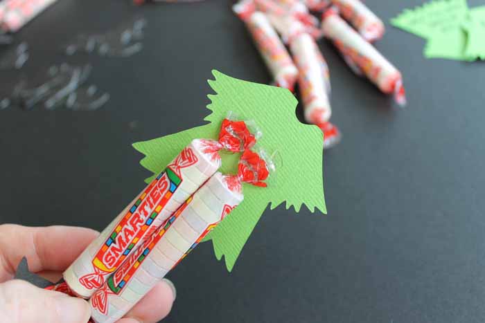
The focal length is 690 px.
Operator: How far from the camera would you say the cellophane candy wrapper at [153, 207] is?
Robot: 0.183 m
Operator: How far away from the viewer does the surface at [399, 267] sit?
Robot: 0.244 m
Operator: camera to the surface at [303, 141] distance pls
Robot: 0.184 m
